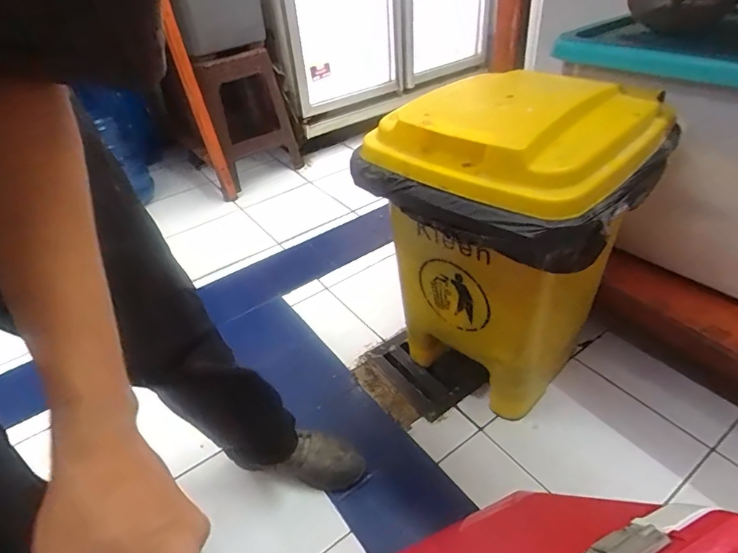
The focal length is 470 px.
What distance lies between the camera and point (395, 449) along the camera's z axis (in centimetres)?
95.8

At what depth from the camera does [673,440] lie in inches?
37.87

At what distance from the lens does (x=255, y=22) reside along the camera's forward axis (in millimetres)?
1691

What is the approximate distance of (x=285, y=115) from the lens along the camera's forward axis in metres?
1.925

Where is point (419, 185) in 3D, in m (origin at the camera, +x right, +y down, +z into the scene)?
(0.076, -0.136, 0.695)

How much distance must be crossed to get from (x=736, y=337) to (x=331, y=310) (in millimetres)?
937

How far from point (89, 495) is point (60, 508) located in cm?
1.4

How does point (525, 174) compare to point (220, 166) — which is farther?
point (220, 166)

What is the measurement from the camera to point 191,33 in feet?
5.582

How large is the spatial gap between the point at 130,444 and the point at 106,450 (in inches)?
0.51

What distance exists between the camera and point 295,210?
1980 mm

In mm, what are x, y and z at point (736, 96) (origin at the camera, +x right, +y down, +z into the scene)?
(652, -320, 831)

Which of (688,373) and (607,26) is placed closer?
(688,373)

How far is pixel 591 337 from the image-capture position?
1.119 m

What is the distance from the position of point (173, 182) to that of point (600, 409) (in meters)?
1.786

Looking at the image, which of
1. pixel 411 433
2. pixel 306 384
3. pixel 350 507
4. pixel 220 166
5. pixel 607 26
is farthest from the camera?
pixel 220 166

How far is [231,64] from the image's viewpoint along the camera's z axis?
172.6cm

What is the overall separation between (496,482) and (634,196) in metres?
0.577

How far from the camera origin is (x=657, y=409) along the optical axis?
1.020 m

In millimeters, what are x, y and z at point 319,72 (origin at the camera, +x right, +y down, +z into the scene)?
(-217, -897, 2053)

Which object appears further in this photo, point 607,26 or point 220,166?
point 220,166

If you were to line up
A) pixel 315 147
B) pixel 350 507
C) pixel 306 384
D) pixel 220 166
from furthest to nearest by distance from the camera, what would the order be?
1. pixel 315 147
2. pixel 220 166
3. pixel 306 384
4. pixel 350 507

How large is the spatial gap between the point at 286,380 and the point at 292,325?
0.604 ft
